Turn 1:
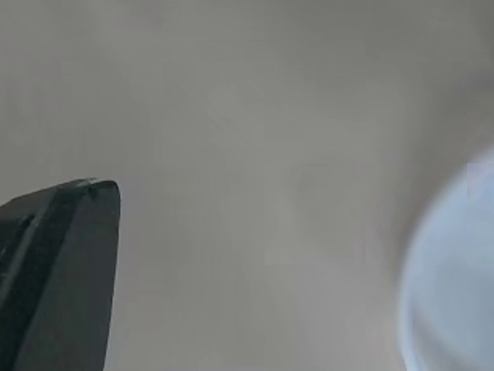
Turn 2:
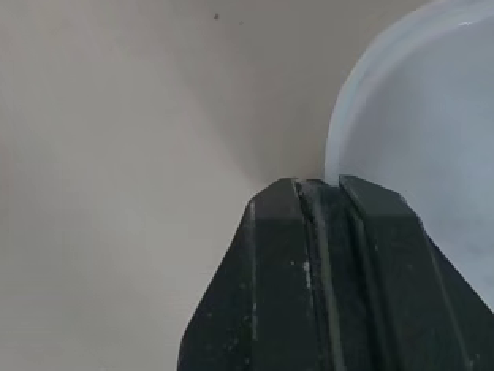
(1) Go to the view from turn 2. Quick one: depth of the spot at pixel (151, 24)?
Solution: The z-distance from the camera to the spot at pixel (151, 24) is 0.100 metres.
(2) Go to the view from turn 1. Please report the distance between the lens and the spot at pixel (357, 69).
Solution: The spot at pixel (357, 69) sits 0.126 metres from the camera.
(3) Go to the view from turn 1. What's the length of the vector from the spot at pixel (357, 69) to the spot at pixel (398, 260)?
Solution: Measured point to point, the spot at pixel (357, 69) and the spot at pixel (398, 260) are 0.040 metres apart.
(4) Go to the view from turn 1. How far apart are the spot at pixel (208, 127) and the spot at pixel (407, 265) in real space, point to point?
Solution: Taking depth into account, the spot at pixel (208, 127) and the spot at pixel (407, 265) are 0.050 metres apart.
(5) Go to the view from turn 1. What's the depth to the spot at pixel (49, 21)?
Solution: Seen from the camera, the spot at pixel (49, 21) lies at a depth of 0.138 metres.
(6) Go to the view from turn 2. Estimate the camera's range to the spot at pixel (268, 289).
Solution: The camera is separated from the spot at pixel (268, 289) by 0.064 metres.
